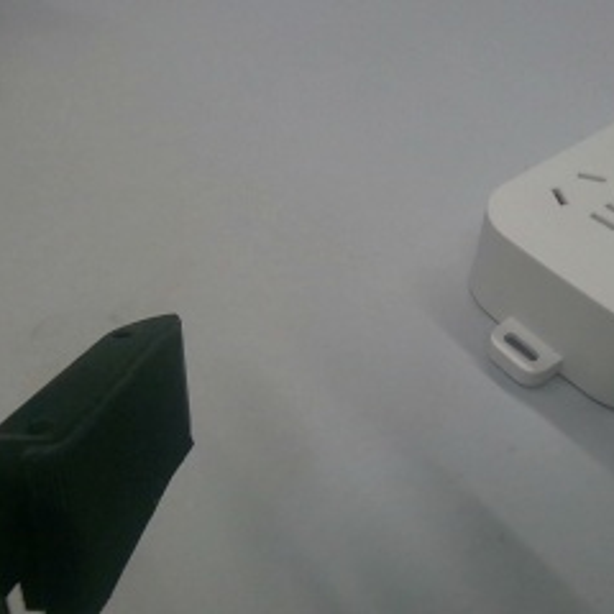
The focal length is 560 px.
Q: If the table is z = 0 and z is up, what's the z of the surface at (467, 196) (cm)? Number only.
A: 0.0
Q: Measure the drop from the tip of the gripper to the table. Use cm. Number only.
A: 3.8
